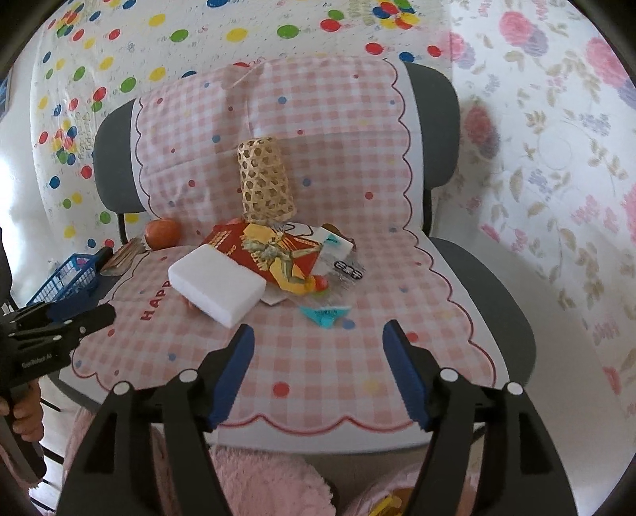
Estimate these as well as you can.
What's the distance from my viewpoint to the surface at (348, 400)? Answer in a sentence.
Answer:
The camera is separated from the surface at (348, 400) by 19.4cm.
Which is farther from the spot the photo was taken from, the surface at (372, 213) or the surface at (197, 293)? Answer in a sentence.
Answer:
In terms of distance to the camera, between the surface at (372, 213) and the surface at (197, 293) the larger belongs to the surface at (372, 213).
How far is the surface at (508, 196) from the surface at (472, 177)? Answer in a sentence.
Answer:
Between the surface at (508, 196) and the surface at (472, 177), the distance is 14.1cm.
